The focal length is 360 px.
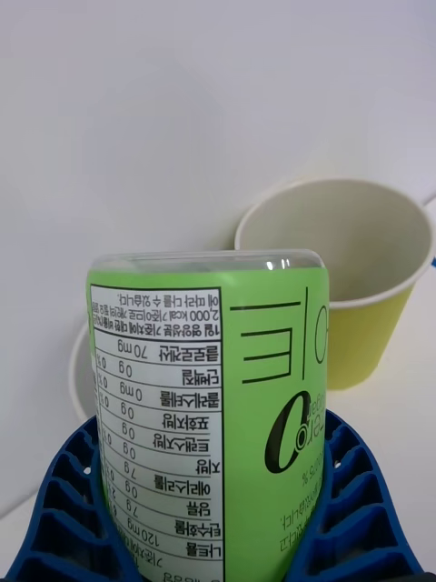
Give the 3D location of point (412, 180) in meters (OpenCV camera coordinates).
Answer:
(0.336, -0.192, 0.607)

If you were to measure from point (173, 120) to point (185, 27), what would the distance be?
7.2 centimetres

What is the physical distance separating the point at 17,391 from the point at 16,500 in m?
0.22

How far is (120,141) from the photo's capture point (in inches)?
12.43

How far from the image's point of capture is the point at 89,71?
27.5cm

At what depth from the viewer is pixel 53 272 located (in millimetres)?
342

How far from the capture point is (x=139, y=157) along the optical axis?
333mm

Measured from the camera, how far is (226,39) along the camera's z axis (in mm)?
319

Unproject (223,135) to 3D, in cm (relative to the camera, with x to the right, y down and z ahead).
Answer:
(0.7, -16.3, 37.0)

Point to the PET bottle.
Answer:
(206, 401)

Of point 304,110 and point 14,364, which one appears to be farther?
point 304,110

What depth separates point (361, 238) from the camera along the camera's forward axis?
17.81 inches

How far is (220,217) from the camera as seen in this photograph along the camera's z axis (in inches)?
16.77

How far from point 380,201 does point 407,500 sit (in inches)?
13.56

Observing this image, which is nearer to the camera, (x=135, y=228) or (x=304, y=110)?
(x=135, y=228)

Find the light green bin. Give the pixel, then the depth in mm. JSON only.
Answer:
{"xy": [354, 273], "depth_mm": 484}

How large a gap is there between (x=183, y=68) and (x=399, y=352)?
18.59 inches

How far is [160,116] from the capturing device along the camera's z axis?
0.32 m
